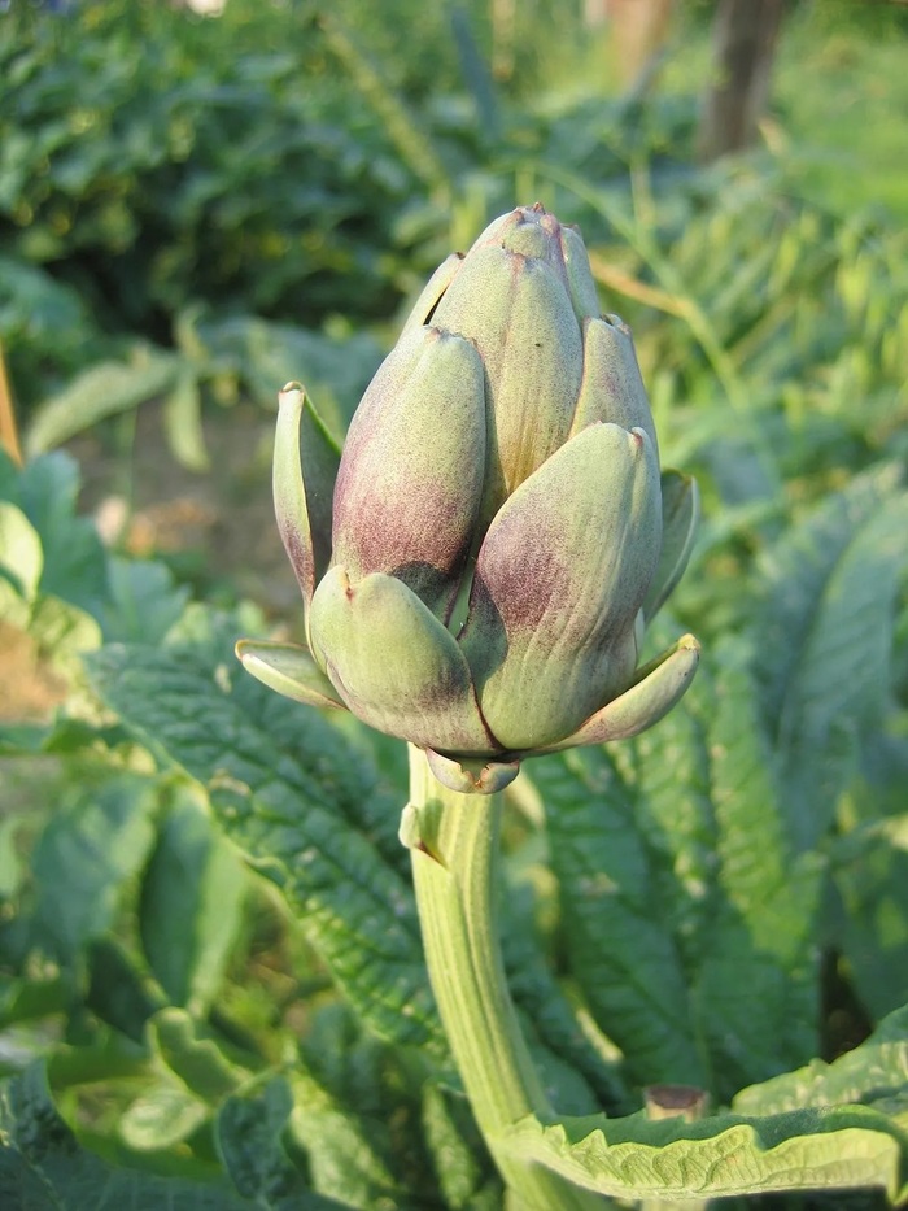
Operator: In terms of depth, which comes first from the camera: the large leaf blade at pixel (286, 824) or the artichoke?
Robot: The artichoke is closer.
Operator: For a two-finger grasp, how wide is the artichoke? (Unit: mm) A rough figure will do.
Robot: 70 mm or so.
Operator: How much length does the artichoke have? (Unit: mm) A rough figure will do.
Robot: I'd put the artichoke at 98 mm.
